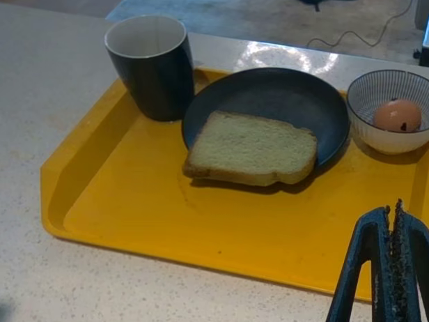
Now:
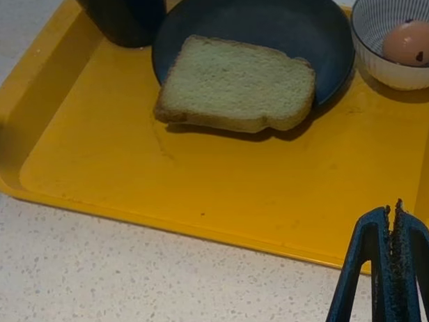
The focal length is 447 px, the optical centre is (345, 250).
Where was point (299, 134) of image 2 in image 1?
[303, 189]
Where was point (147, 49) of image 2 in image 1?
[177, 122]
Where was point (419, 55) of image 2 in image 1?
[403, 125]
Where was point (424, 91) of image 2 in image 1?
[408, 154]
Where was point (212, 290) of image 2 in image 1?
[226, 315]
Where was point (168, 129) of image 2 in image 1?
[192, 184]
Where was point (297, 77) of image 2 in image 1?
[302, 143]
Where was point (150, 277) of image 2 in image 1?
[172, 303]
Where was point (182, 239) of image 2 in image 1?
[202, 272]
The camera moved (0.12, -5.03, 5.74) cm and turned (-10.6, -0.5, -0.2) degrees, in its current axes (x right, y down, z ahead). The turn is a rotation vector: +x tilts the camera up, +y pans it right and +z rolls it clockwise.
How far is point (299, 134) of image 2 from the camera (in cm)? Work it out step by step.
Match in image 1: (303, 189)
Lens distortion: small
Corrected for the turn = (303, 189) rotated by (10.6, 0.5, 0.2) degrees = (306, 101)
Shift in y = 101 - 134 = -33 px
Pixels from centre = 101 - 250 = -149 px
Depth = (focal length * move down - pixels from centre * move ahead) / shift = (447 * (-5.03) - (-149) * 5.74) / (-33) = (-2248.41 - (-855.26)) / (-33) = -1393.15 / (-33) = 42.2 cm
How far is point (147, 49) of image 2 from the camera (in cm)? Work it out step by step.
Match in image 1: (177, 122)
Lens distortion: small
Corrected for the turn = (177, 122) rotated by (10.6, 0.5, 0.2) degrees = (170, 26)
Shift in x = 170 - 147 = 23 px
Pixels from centre = 170 - 345 = -175 px
Depth = (focal length * move right - pixels from centre * move ahead) / shift = (447 * 0.12 - (-175) * 5.74) / 23 = (53.64 - (-1004.5)) / 23 = 1058.14 / 23 = 46.0 cm
